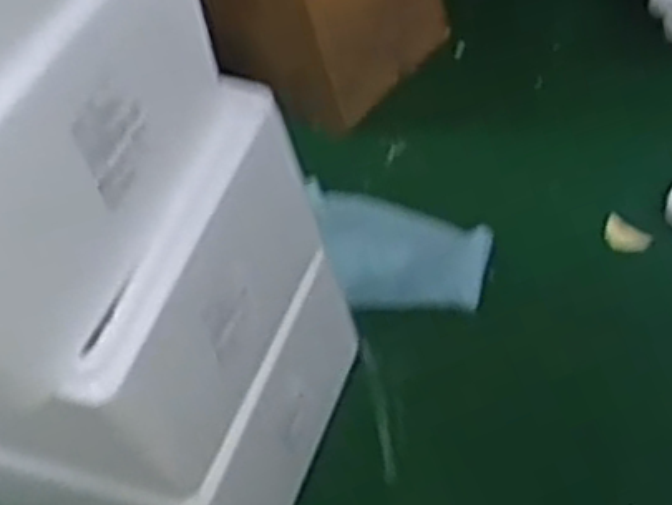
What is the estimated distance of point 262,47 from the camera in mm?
1162

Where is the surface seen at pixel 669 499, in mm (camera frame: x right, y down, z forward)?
(324, 242, 969)

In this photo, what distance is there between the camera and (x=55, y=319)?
657 millimetres

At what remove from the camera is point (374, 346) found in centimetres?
110.0

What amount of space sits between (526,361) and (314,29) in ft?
1.332

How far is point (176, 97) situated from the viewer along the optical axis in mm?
714

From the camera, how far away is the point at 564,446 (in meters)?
1.038

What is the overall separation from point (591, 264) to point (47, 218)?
2.097ft

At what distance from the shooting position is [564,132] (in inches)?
46.53

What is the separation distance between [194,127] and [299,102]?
492 millimetres

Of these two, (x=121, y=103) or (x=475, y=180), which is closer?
(x=121, y=103)

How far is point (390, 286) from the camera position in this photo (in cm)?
110.7

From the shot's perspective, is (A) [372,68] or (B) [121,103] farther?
(A) [372,68]

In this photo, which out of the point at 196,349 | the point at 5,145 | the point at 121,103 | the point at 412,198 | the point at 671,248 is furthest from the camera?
the point at 412,198

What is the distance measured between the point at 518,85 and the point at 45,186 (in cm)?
74.0

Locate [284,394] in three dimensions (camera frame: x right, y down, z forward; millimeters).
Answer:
(-41, 122, 918)

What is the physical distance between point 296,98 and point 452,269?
0.277 meters

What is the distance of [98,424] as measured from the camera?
721 mm

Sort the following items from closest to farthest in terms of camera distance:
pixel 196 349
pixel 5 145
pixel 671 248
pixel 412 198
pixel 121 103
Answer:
1. pixel 5 145
2. pixel 121 103
3. pixel 196 349
4. pixel 671 248
5. pixel 412 198

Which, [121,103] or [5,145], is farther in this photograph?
[121,103]

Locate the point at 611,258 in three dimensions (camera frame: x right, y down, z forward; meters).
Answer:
(0.297, 0.005, 1.102)

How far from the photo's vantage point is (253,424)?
34.47 inches

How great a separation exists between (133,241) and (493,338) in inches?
19.01
